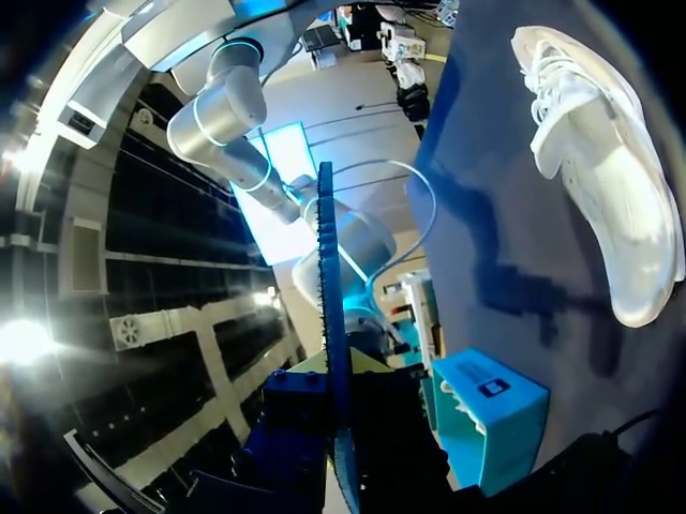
Q: For this image, determine the depth of pixel (458, 230). Use metres.
A: 0.55 metres from the camera.
Q: How far off is pixel (397, 149) from whoever took this picture? Use metres.
A: The depth is 2.05 metres.
Q: what's the real distance pixel (385, 177) to pixel (397, 149)
Use metres.
A: Just about 0.35 metres.
Q: how far away is pixel (506, 174) from the camera in this shot
Use metres.
A: It's about 0.28 metres away.
Q: how far behind pixel (523, 247), depth-wise, is pixel (373, 90)? Use metres.
A: 1.69 metres.
Q: Depth to pixel (384, 138), please. Use metres.
A: Roughly 2.04 metres from the viewpoint.
